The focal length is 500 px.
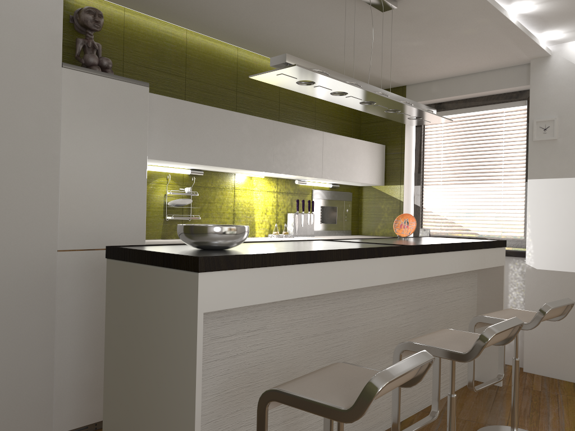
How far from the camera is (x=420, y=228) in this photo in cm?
523

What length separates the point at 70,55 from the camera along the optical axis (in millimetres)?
3186

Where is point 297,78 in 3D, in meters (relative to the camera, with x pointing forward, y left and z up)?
(2.54, -0.05, 0.70)

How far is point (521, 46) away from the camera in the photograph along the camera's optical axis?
3.95 m

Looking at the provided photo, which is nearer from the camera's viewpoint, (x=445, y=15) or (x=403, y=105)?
(x=403, y=105)

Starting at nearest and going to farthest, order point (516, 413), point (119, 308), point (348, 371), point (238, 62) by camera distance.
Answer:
1. point (348, 371)
2. point (119, 308)
3. point (516, 413)
4. point (238, 62)

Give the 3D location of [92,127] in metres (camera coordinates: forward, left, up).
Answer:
(2.82, 1.11, 0.50)

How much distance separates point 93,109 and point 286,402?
2067 millimetres

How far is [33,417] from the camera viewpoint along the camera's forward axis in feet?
8.57

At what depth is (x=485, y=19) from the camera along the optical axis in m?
3.43

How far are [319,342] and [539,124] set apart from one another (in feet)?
9.58

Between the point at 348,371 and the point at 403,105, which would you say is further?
the point at 403,105

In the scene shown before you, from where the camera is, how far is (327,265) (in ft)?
7.34

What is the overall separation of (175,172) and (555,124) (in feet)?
10.1

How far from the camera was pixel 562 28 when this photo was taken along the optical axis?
3.78 meters

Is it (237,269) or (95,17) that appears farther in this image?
(95,17)

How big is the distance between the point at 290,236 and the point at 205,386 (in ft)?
8.47

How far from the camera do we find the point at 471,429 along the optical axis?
306 cm

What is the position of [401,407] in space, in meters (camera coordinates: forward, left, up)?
(3.14, -0.72, -1.21)

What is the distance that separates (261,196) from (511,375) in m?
2.59

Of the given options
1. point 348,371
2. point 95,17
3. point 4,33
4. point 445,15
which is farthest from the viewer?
point 445,15

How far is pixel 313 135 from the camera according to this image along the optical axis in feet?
14.6

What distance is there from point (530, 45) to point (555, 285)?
195 centimetres
